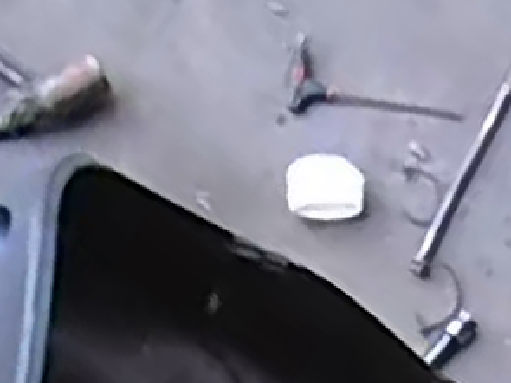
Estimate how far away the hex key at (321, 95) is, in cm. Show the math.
Edges: (285, 110), (463, 118)
Physical size: about 16.7 cm
Size in the image = sqrt((463 - 285)^2 + (118 - 110)^2) = 178 px
Focal length: about 1340 px
Depth = focal length * physical size / size in the image = 1340 * 16.7 / 178 = 125.7 cm
